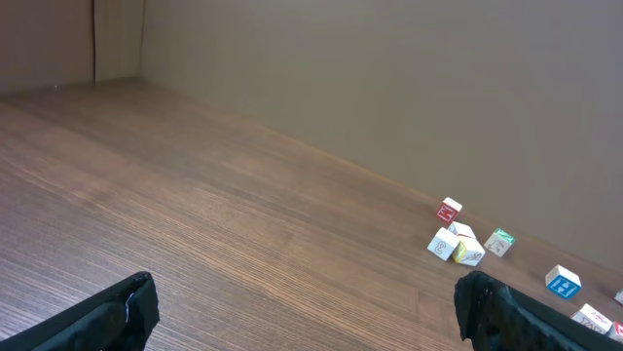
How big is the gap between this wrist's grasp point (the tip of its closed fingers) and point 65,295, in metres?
0.25

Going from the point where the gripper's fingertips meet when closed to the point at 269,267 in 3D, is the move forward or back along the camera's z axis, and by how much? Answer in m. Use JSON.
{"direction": "forward", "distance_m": 0.241}

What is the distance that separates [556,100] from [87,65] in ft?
2.68

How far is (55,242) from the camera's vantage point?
0.28 metres

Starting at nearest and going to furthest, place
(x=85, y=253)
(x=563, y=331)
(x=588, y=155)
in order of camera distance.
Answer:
(x=563, y=331)
(x=85, y=253)
(x=588, y=155)

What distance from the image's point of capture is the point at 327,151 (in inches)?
25.80

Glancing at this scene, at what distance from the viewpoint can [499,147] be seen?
0.57m

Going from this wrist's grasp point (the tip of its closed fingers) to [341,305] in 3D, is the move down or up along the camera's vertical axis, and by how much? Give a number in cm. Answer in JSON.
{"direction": "down", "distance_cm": 9.8}

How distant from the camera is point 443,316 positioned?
35.5cm

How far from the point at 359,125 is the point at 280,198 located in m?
0.25

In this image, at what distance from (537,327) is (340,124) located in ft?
1.91

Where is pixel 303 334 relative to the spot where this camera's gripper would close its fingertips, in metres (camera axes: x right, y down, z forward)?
(-0.008, 0.108, 0.186)

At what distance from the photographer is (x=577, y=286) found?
0.45m

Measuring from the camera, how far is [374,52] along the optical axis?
563 mm

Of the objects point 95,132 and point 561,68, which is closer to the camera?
point 95,132

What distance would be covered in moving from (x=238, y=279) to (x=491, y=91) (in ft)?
1.66

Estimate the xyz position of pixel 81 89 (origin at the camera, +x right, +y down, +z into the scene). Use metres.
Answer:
(-0.408, -0.154, 0.551)

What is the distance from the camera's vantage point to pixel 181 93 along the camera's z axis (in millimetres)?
684

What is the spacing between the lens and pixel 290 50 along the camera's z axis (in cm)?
60.0

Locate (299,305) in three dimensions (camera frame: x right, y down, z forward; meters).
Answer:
(-0.013, 0.125, 0.306)

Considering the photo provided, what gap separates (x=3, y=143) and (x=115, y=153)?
113mm

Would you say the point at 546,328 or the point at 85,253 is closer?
the point at 546,328

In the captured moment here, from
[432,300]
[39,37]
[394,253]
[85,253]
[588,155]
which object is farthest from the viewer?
[588,155]

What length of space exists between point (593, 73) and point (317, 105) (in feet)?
1.47

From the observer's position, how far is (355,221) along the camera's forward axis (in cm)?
46.3

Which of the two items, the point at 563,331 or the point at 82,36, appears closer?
the point at 563,331

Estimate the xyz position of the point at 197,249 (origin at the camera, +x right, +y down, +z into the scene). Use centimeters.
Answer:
(-12.0, 7.5, 32.6)
